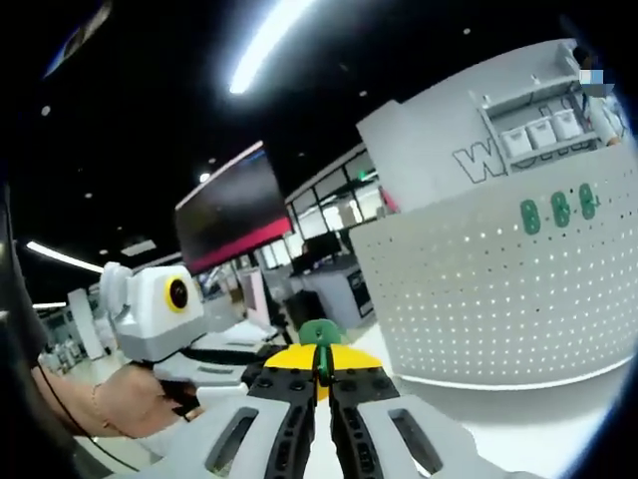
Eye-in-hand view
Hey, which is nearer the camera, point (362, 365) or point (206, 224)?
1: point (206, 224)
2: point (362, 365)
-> 2
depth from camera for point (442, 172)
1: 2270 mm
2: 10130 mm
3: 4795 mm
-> 1
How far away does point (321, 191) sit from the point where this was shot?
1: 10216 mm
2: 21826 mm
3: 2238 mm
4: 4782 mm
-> 4
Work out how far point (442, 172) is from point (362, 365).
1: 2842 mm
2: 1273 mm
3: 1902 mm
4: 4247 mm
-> 1
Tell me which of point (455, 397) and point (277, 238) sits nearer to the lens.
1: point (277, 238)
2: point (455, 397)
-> 2
